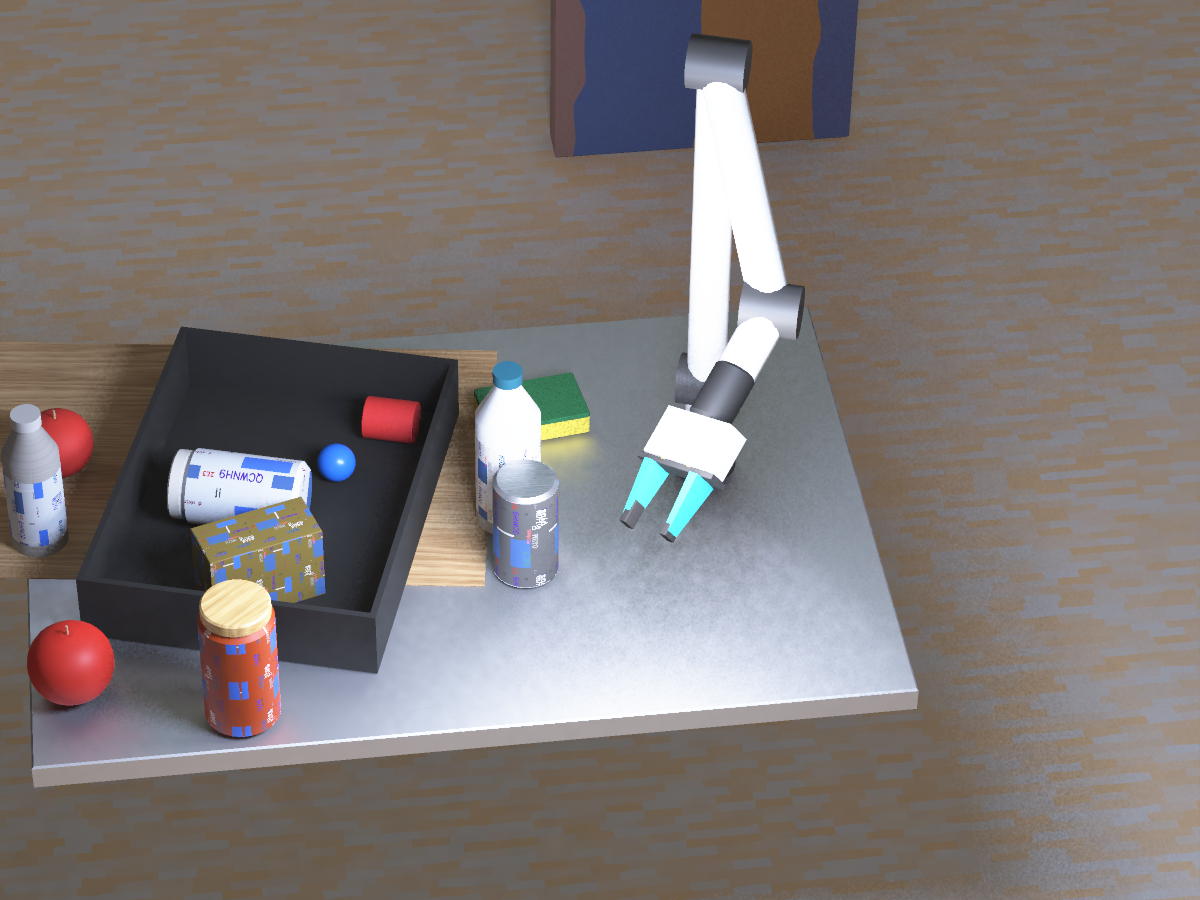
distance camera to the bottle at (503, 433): 3.60 m
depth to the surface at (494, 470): 3.63 m
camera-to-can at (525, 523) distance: 3.57 m
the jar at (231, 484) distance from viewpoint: 3.64 m
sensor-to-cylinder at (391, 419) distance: 3.76 m
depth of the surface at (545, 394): 3.82 m
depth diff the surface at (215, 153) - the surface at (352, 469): 1.52 m
